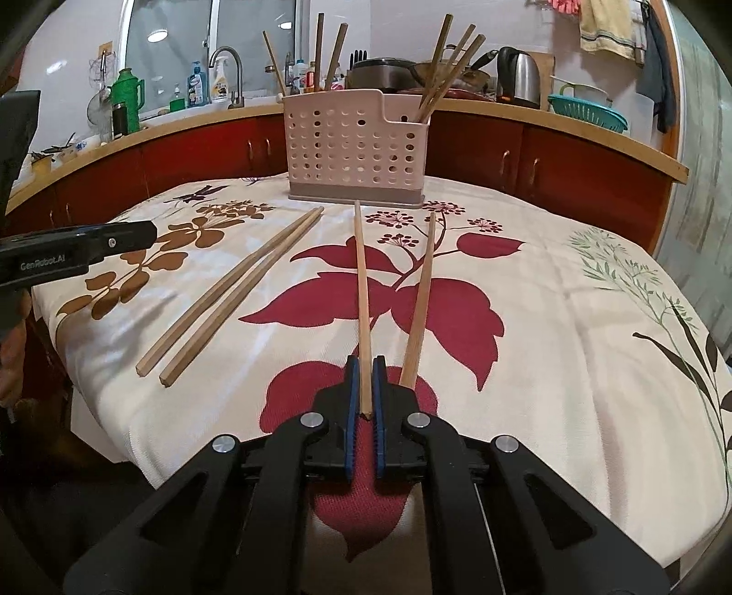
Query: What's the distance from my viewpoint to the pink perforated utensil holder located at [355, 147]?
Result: 30.1 cm.
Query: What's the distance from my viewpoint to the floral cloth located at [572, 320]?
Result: 16.0 cm.
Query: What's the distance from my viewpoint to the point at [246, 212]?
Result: 32.6 cm.
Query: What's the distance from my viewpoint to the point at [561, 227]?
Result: 31.8 cm.
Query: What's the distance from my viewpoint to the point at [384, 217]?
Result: 30.5 cm.
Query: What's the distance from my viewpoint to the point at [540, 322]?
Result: 15.9 cm.
